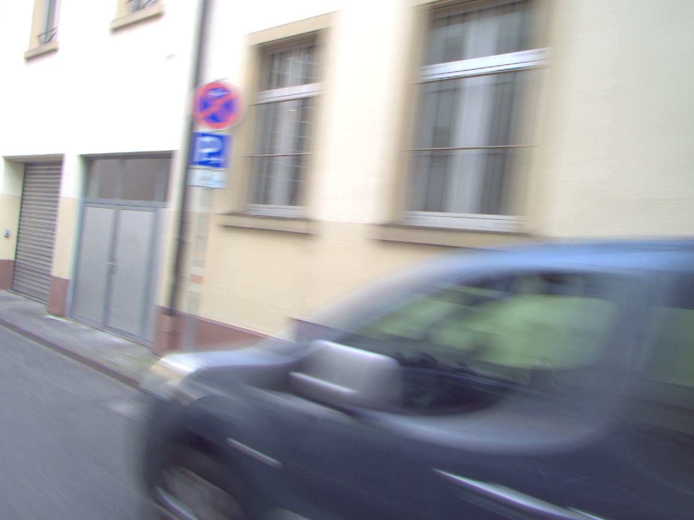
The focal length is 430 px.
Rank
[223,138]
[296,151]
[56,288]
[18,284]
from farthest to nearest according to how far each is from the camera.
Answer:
[18,284], [56,288], [223,138], [296,151]

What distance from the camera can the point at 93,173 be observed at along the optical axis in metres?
8.09

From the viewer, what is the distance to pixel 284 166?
5.20 metres

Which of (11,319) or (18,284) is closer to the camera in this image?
(11,319)

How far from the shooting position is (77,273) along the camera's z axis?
7.85m

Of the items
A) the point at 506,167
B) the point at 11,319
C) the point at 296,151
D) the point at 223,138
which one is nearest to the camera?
the point at 506,167

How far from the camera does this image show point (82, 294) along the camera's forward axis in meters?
7.69

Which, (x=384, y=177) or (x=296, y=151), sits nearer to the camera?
(x=384, y=177)

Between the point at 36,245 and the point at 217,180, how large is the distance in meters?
6.88

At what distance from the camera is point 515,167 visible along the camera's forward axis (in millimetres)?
3667

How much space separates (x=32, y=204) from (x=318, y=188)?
8.65m

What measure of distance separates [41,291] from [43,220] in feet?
4.81

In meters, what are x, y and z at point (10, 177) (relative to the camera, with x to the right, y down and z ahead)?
(-7.52, -1.77, 9.87)

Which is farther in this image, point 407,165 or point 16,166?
point 16,166

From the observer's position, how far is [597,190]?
3179mm

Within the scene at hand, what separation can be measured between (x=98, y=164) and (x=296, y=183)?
16.8 feet

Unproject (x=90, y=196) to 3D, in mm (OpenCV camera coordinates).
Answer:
(-4712, -1115, 8075)

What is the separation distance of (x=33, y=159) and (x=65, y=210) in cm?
221

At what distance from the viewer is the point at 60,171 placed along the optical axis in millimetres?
9045

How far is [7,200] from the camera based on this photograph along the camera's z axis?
9865 mm

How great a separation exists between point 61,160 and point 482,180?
850 centimetres

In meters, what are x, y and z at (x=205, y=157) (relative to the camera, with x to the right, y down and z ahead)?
(-1.71, -1.18, 5.27)

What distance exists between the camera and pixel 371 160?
14.1ft
